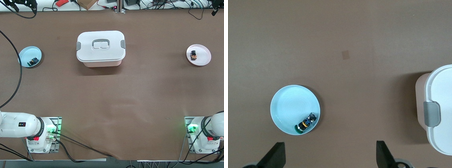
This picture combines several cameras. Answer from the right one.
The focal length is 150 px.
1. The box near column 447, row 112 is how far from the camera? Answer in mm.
381
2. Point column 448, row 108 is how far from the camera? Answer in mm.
380
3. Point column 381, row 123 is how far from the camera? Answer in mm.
552
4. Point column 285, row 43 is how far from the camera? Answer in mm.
559
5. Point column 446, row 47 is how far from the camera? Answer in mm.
514
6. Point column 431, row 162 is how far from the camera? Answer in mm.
548
